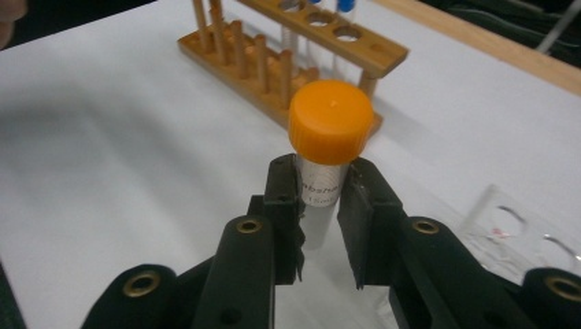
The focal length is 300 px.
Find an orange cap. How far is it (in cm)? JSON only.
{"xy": [332, 110], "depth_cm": 6.9}
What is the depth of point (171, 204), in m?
0.233
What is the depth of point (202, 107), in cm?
29.9
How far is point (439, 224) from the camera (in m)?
0.072
